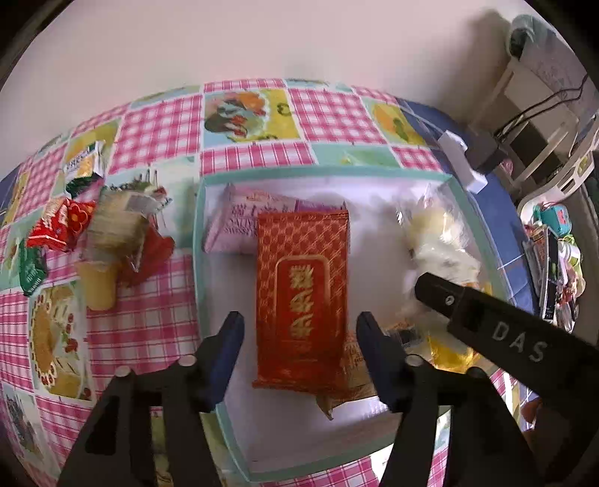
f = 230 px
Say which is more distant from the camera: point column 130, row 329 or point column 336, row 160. Point column 336, row 160
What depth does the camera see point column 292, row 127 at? Roughly 25.2 cm
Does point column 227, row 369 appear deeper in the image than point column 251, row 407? No
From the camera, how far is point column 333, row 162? Roughly 23.9 cm
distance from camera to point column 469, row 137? Roughly 39.9 cm
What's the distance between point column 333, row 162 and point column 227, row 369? Roughly 22.8 cm
